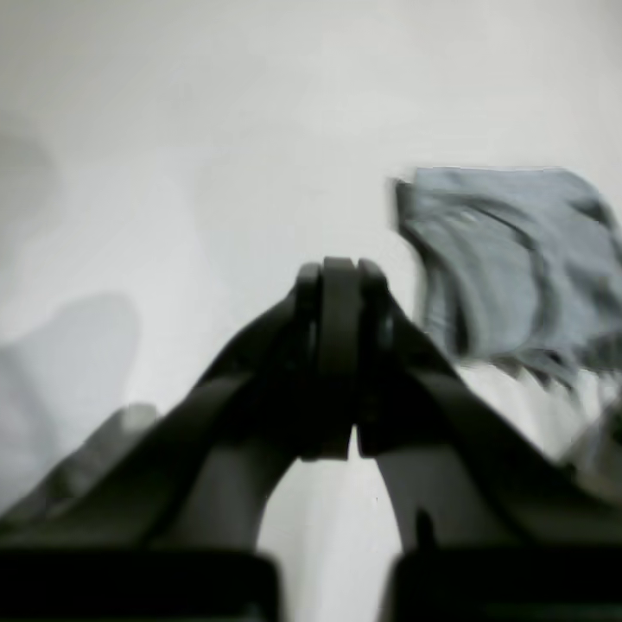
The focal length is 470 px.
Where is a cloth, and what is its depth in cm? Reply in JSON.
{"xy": [535, 307], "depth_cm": 41.3}
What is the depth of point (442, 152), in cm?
40.6
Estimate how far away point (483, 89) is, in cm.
45.8
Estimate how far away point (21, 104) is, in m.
0.237
